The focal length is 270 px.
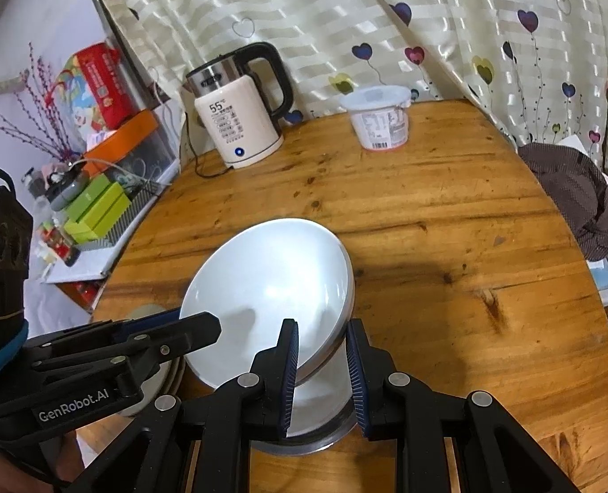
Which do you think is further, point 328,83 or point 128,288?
point 328,83

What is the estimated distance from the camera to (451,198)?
0.984 ft

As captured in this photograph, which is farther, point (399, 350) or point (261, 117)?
point (261, 117)

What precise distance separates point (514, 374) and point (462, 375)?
0.046m

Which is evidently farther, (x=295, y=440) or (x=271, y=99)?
(x=271, y=99)

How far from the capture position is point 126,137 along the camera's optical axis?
61.9 centimetres

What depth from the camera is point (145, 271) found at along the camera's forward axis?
42.8 cm

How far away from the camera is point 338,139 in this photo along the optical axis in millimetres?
500

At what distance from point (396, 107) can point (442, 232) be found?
0.212 meters

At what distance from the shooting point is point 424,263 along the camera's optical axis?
0.835 ft

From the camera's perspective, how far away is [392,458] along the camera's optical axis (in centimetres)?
14.8

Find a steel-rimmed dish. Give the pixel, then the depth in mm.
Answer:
(306, 443), 143 mm

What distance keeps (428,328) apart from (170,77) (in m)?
0.751

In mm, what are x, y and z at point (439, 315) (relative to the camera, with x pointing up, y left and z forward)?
(-60, -118, 213)

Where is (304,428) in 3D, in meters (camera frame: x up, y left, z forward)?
(-0.112, 0.001, 0.142)

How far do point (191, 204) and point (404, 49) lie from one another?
593mm

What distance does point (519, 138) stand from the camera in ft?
1.672

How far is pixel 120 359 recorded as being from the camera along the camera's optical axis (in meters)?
0.082
